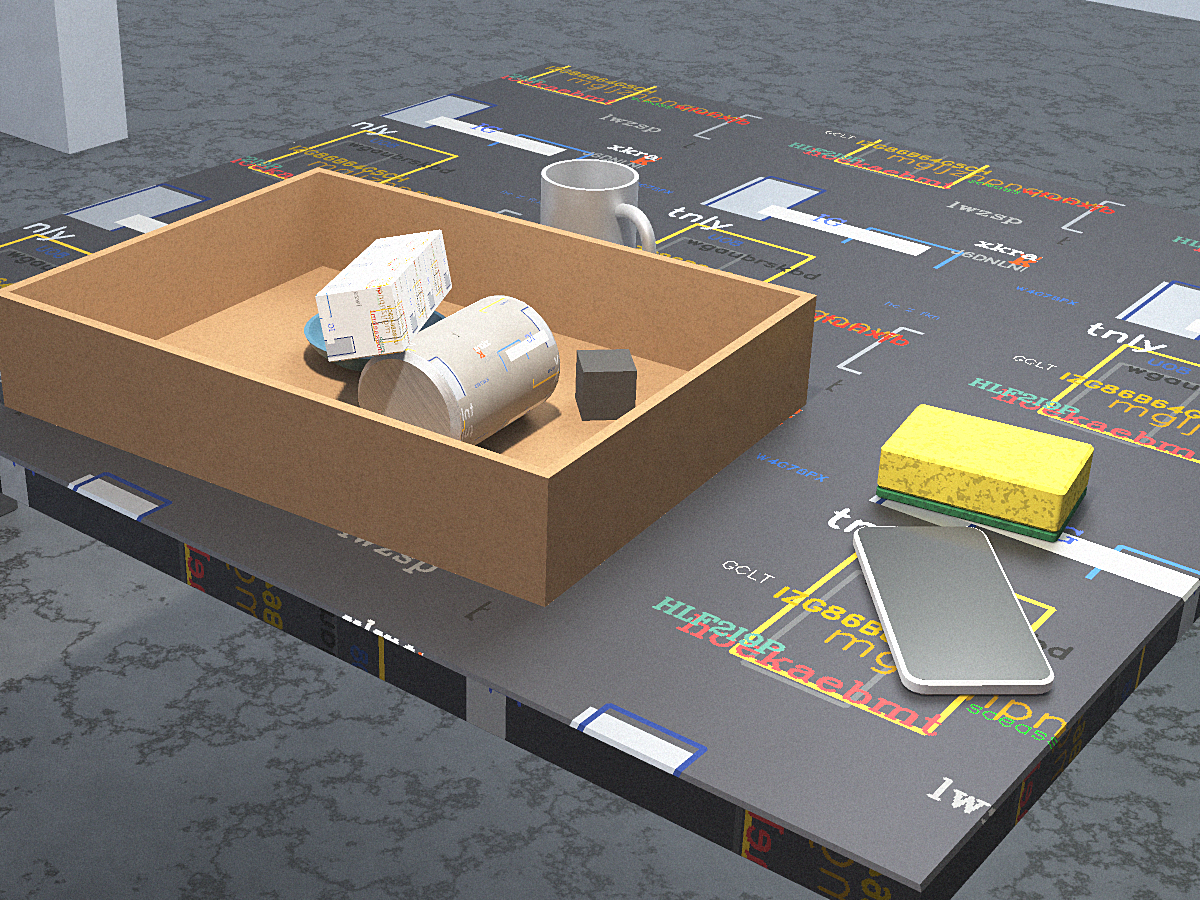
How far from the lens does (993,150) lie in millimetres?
4065

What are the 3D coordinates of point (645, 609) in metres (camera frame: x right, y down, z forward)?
(0.023, 0.082, 0.944)

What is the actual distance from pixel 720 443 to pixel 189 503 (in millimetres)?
306

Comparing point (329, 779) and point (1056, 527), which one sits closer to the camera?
point (1056, 527)

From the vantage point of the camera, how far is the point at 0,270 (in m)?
1.32

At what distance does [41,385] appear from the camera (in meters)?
1.10

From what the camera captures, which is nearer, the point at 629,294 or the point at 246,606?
the point at 246,606

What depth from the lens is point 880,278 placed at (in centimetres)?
137.2

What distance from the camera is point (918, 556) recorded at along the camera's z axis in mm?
987

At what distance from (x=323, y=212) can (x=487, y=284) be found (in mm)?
147

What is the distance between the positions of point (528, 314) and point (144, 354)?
22.5cm

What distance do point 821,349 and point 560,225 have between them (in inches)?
7.92

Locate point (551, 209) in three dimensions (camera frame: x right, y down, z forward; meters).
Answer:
(-0.034, -0.168, 1.280)

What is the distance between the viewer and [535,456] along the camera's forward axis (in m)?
1.09

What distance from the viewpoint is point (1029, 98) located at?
4.45m

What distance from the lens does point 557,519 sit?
0.93 metres

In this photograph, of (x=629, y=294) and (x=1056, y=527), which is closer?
(x=1056, y=527)

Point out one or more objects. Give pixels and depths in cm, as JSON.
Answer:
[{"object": "box", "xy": [384, 296], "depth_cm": 101.9}, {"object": "can", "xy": [467, 371], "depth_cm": 104.2}]
